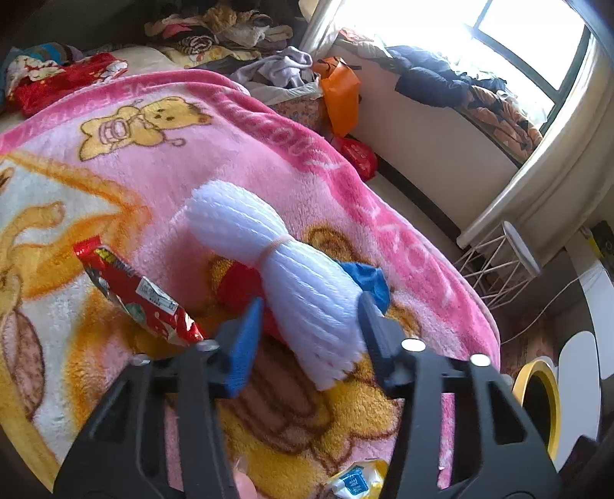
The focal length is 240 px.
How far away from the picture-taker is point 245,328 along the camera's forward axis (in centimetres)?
8.5

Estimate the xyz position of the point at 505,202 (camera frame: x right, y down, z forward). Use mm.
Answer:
(906, -189, 781)

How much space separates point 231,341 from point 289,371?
72 millimetres

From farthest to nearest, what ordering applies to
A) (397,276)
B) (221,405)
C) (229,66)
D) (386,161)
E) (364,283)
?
(386,161) > (229,66) > (397,276) > (364,283) > (221,405)

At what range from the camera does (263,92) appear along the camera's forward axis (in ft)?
3.216

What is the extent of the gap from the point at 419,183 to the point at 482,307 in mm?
1227

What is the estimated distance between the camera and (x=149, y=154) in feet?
0.690

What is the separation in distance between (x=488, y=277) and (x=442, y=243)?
0.357 metres

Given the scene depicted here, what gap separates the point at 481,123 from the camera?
0.865 metres

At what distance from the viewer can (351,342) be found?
106 mm

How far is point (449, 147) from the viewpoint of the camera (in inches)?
41.93

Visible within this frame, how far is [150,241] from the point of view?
0.148 m

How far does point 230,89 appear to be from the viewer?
1.177 feet

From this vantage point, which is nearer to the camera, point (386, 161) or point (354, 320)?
point (354, 320)

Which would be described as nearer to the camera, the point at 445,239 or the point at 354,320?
the point at 354,320

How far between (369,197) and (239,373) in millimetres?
238

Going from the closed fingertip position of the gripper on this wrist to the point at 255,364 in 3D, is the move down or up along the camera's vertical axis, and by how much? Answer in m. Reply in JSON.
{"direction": "down", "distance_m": 0.038}

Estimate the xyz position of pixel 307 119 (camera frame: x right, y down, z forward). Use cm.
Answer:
(0.2, -65.7, 112.3)

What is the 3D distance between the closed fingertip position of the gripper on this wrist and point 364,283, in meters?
0.044

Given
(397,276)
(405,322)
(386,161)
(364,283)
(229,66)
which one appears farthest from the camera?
(386,161)

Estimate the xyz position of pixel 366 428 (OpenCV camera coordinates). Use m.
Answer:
(0.041, 0.126, 0.122)

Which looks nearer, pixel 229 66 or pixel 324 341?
pixel 324 341

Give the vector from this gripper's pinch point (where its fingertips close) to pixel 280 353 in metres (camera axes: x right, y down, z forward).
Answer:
(-0.016, 0.034, 0.007)

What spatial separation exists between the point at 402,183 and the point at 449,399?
1.417 m

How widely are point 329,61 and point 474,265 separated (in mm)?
1371

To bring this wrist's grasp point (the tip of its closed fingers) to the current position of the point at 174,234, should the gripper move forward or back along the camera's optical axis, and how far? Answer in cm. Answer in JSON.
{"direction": "forward", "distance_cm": 2.0}

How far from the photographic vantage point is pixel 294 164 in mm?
259
